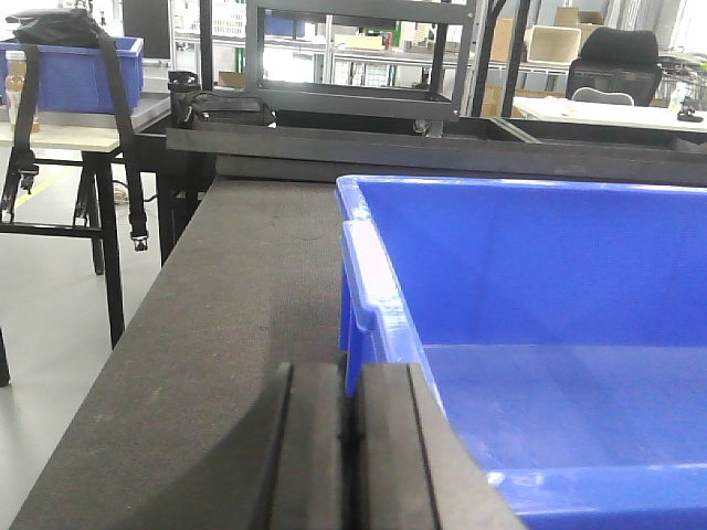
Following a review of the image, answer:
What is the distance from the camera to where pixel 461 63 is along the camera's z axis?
166.7 centimetres

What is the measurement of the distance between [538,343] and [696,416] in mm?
143

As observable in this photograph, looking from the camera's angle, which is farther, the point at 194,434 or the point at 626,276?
the point at 626,276

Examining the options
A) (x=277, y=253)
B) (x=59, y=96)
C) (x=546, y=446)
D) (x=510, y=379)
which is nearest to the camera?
(x=546, y=446)

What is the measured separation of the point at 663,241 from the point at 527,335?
153 mm

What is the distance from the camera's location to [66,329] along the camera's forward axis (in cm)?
194.3

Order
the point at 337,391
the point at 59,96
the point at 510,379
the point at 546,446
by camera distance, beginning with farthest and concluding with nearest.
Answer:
the point at 59,96 > the point at 510,379 > the point at 546,446 > the point at 337,391

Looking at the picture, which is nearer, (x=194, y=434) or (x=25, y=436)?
(x=194, y=434)

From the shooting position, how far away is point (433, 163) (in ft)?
3.438

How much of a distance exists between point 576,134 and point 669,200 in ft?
4.196

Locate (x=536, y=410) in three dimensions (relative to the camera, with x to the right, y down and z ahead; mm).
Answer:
(165, 143, 463)

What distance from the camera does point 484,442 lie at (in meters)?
0.427

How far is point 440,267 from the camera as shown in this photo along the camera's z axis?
51.7 cm

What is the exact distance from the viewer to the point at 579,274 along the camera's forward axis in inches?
20.80

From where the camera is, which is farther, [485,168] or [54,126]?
[54,126]

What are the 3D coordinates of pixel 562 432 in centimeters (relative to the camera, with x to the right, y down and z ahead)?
(17.8, 15.3, 44.0)

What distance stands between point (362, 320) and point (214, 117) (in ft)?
3.971

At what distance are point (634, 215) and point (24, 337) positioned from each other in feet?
6.436

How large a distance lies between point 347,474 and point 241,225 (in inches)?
30.92

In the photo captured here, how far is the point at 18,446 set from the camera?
1.435 meters

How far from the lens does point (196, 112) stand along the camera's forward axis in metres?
1.343

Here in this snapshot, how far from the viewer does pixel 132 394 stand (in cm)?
46.8

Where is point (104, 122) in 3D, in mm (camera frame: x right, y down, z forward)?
(-609, -308, 1423)
